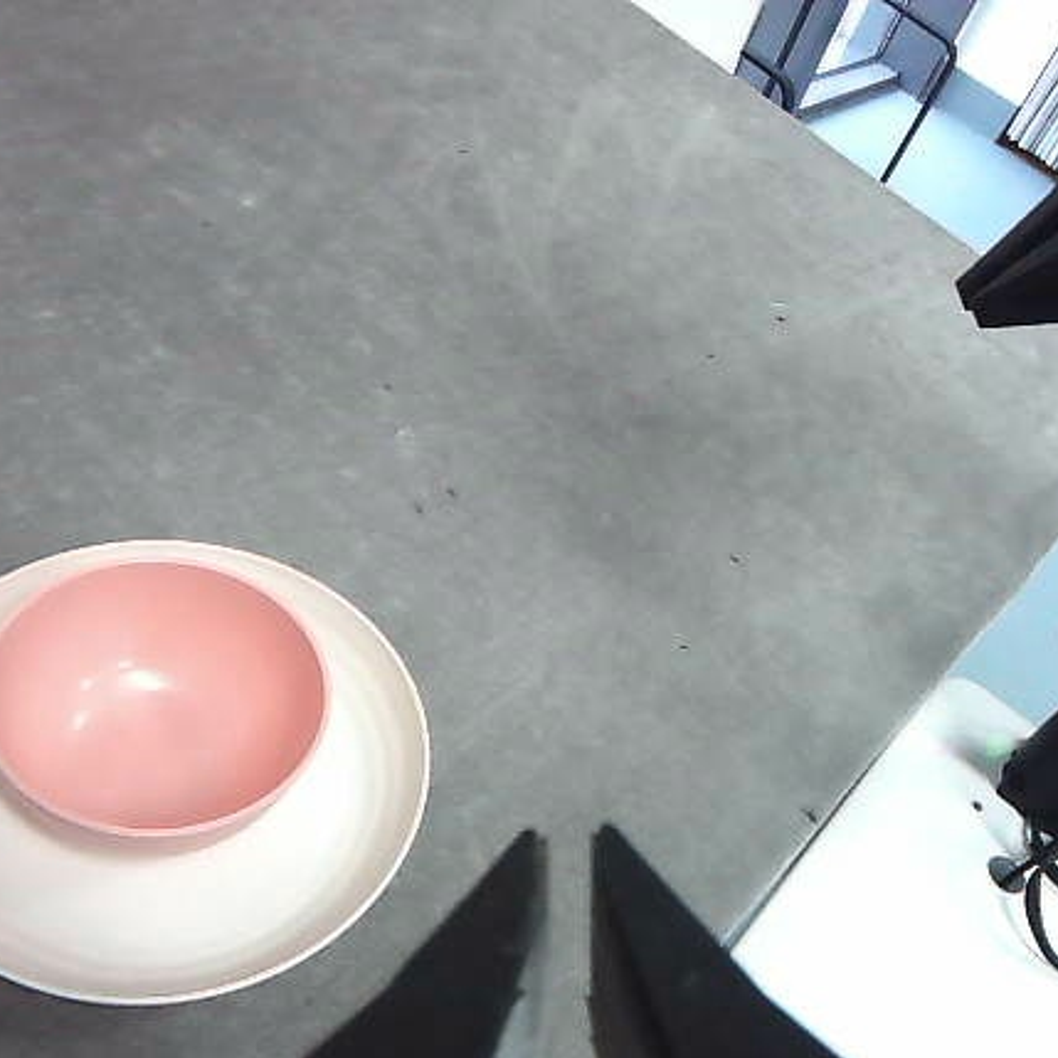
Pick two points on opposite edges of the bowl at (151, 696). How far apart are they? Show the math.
Real size ≈ 11.1 cm
Opposite edges: (150, 563), (150, 832)
Size in pixels = 832 − 563 = 269 px
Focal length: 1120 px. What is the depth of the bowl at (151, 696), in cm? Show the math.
Depth = focal length × real size ÷ size in pixels = 1120 × 11.1 ÷ 269 = 46.2 cm
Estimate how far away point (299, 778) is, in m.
0.462
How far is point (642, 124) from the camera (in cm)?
94.8
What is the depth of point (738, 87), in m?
1.057
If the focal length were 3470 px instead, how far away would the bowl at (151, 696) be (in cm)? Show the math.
Depth = focal length × real size ÷ size in pixels = 3470 × 11.1 ÷ 269 = 143.2 cm
